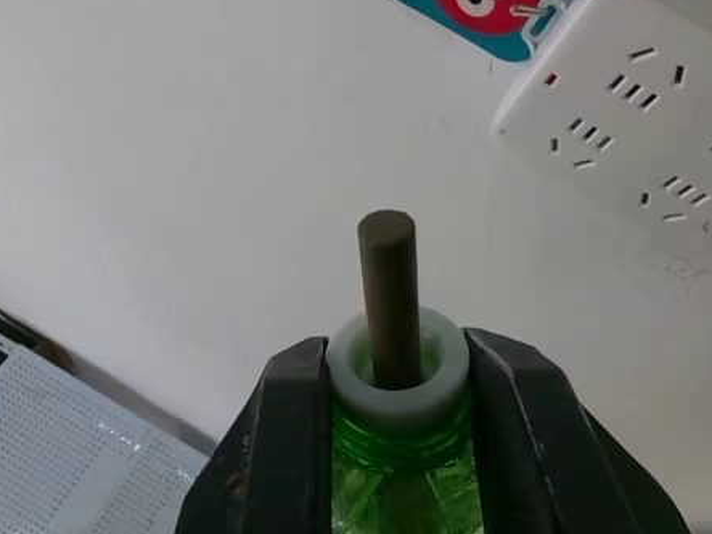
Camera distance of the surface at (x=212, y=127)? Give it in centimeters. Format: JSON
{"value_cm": 35.8}
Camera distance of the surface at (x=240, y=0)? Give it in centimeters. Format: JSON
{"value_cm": 27.4}
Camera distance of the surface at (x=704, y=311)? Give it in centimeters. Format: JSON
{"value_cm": 29.1}
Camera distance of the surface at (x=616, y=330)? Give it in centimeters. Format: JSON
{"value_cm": 33.4}
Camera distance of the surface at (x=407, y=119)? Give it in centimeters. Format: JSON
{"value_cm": 28.5}
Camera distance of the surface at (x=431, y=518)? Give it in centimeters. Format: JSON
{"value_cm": 9.0}
